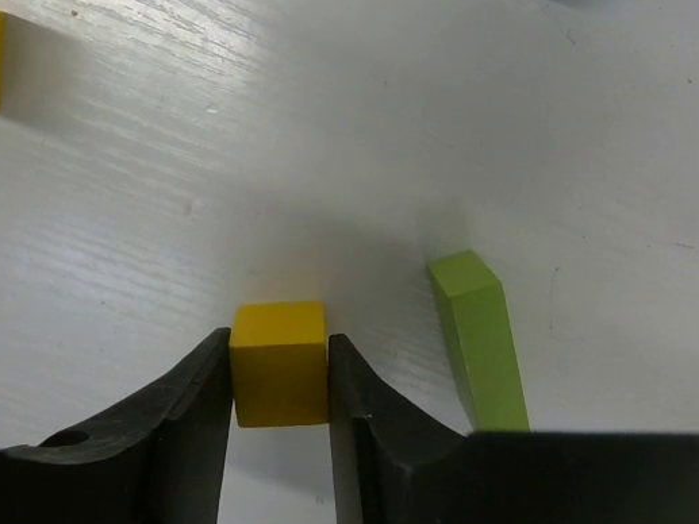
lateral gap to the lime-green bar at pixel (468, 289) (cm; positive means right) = 4.6
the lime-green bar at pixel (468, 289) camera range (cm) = 12.9
